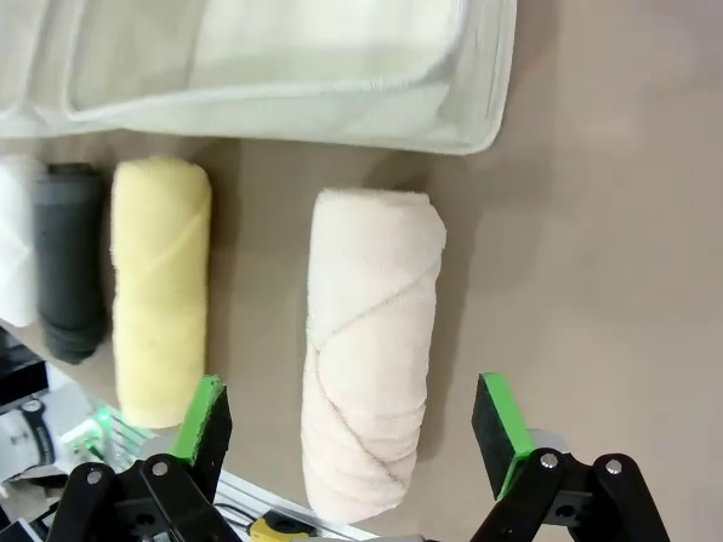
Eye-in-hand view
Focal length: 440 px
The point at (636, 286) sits 9.1 inches from the camera.
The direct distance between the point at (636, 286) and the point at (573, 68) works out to 5.4 inches.
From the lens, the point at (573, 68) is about 8.9 inches away.
